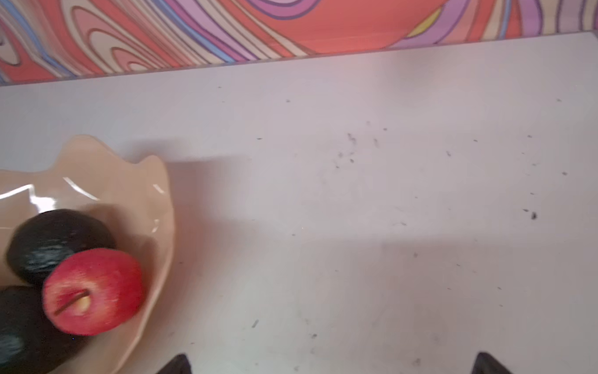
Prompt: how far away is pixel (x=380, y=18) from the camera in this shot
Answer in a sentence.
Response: The scene depth at pixel (x=380, y=18) is 40.2 centimeters.

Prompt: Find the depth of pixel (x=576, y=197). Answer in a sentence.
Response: The depth of pixel (x=576, y=197) is 22.2 centimeters.

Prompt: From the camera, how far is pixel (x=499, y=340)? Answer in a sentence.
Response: Pixel (x=499, y=340) is at a depth of 18.2 centimeters.

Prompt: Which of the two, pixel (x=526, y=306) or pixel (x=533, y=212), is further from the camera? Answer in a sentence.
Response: Of the two, pixel (x=526, y=306) and pixel (x=533, y=212), the farther is pixel (x=533, y=212).

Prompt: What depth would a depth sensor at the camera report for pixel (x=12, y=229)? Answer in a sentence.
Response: Pixel (x=12, y=229) appears at a camera distance of 30.3 centimeters.

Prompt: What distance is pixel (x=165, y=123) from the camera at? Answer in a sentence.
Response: The range from the camera to pixel (x=165, y=123) is 40.4 centimeters.

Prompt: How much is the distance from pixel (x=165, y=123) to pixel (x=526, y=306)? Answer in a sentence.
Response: The actual distance between pixel (x=165, y=123) and pixel (x=526, y=306) is close to 42.1 centimeters.

